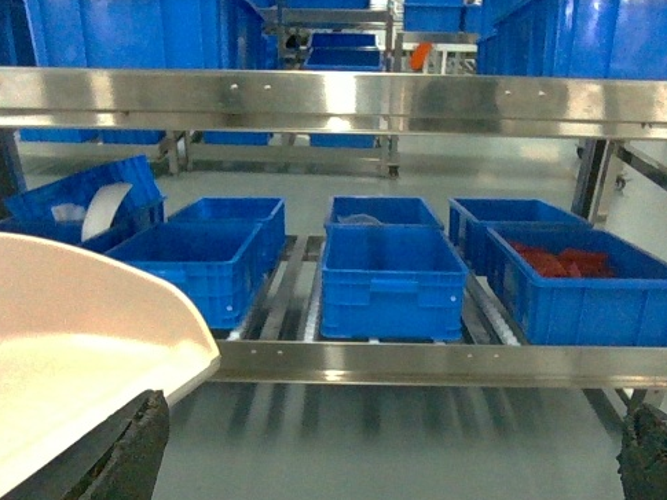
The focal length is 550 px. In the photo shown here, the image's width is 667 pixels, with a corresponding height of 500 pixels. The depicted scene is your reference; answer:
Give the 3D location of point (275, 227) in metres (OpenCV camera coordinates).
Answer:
(-0.183, -0.071, 1.787)

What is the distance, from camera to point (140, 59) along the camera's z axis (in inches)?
38.35

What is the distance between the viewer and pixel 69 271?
280 mm

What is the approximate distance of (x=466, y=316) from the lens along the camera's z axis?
4.469 feet

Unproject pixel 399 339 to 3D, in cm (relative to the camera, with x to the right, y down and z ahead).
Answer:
(15.2, 20.6, 123.7)

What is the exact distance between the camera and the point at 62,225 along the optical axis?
5.260 ft

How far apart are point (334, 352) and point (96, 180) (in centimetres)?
92.2

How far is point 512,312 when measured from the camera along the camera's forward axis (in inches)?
52.57

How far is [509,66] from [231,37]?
0.62 metres

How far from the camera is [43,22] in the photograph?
3.142ft

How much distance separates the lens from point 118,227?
5.252 feet

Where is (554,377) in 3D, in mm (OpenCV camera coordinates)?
(498, 286, 1200)

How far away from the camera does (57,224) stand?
160.0cm

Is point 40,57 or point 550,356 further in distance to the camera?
point 550,356

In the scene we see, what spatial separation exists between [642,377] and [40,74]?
1.34 meters

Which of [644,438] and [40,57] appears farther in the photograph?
[40,57]

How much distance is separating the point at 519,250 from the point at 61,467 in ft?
5.04

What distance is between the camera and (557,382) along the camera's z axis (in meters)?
1.20

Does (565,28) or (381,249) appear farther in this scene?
(381,249)

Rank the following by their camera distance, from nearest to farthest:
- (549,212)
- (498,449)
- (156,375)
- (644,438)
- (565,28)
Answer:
1. (644,438)
2. (156,375)
3. (565,28)
4. (498,449)
5. (549,212)

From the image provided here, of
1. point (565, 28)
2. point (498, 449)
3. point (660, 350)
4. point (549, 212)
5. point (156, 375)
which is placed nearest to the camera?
point (156, 375)

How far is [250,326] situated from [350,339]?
0.27 meters

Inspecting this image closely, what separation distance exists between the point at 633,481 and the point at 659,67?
1.09 meters
